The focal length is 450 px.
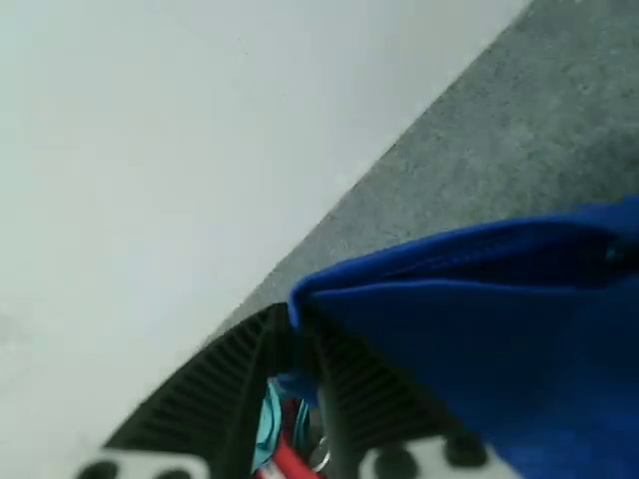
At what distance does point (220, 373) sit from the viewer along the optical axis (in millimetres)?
100

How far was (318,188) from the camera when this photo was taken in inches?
19.93

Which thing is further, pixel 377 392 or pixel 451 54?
pixel 451 54

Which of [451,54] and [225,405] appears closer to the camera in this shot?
[225,405]

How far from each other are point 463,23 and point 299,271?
0.29 m

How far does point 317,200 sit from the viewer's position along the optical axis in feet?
1.70

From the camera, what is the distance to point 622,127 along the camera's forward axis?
12.96 inches

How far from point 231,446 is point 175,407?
16mm

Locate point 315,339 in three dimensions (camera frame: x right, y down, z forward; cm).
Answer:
(0.1, 2.6, 11.5)

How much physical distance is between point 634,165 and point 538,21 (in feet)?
0.51

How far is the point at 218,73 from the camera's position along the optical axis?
1.289 feet

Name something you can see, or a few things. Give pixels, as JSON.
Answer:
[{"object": "blue shirt", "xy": [500, 348]}]

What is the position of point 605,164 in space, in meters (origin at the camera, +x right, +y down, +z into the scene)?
(0.214, -0.052, 0.328)

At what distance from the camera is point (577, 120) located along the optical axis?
34.6cm

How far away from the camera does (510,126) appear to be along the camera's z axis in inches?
14.68

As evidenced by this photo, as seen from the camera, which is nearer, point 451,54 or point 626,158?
point 626,158

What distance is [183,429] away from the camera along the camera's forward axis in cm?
8.5

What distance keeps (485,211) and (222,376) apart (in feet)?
1.05
